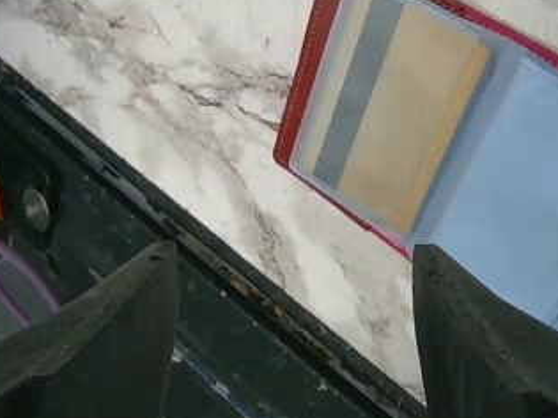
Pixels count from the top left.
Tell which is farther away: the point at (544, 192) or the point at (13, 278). point at (13, 278)
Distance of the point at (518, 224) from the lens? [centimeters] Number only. 24.0
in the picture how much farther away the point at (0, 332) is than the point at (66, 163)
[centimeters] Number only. 14.7
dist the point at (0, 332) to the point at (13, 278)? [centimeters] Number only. 7.4
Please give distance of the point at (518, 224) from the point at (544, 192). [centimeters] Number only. 1.6
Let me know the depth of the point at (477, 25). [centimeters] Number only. 23.0
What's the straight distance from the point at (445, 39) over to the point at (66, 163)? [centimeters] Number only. 29.3
